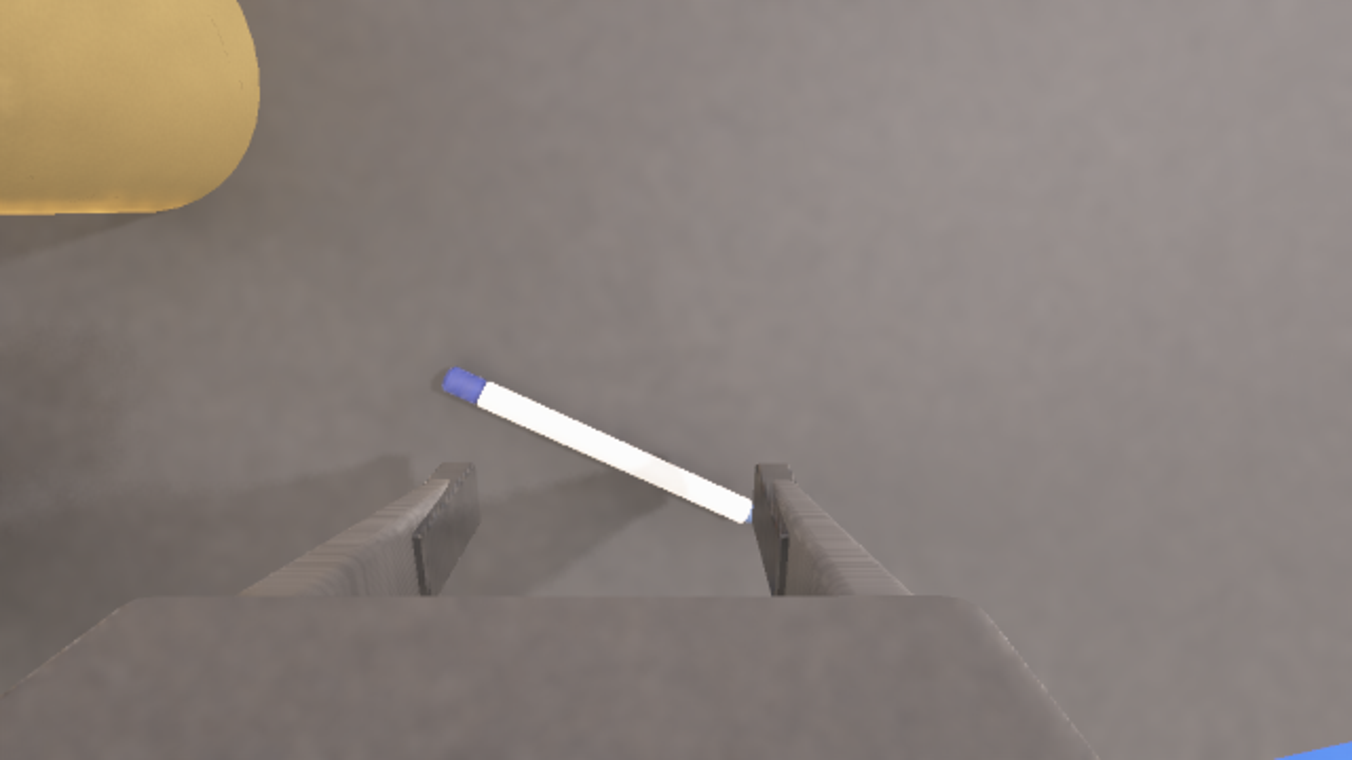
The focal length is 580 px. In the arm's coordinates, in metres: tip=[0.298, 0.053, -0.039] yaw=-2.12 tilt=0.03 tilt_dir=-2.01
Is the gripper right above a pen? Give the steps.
Pen: at (594, 444)
Where the gripper would land: (621, 448)
Error right in the picture ≈ -0.008 m
Error up in the picture ≈ 0.002 m
Picture right, in the arm's axes = (cos(yaw), sin(yaw)) = (cos(-2.12), sin(-2.12)) = (-0.522, -0.853)
Picture up, in the arm's axes = (-sin(yaw), cos(yaw)) = (0.853, -0.522)
Move = error right * picture right + error up * picture up = -0.008 * (-0.522, -0.853) + 0.002 * (0.853, -0.522) = (0.006, 0.006) m
Goal = tip + move = (0.298, 0.053) + (0.006, 0.006) = (0.304, 0.059) m
Distance to move = sqrt(0.006^2 + 0.006^2) = 0.008 m
Lined up (within 0.02 m)? 0.008 < 0.02, so yes
